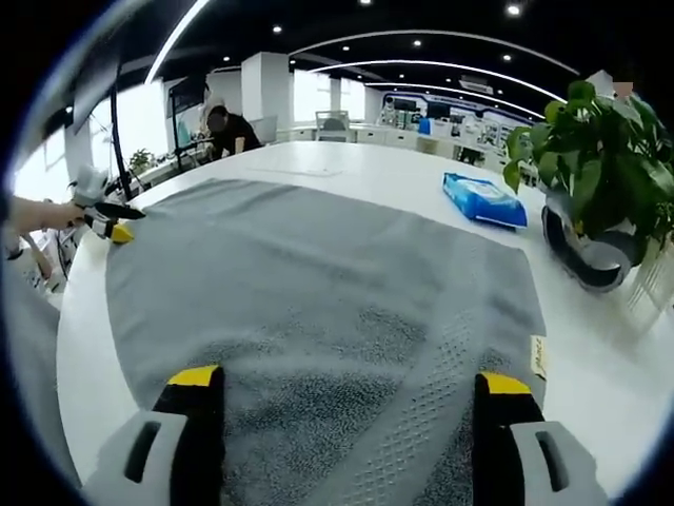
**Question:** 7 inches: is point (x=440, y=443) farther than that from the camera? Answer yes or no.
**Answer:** No

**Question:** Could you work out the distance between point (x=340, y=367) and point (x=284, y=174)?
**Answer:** Approximately 18.2 inches

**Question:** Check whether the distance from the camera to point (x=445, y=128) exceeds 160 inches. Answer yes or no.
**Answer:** No

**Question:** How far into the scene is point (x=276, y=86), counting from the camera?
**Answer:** Approximately 109.9 inches

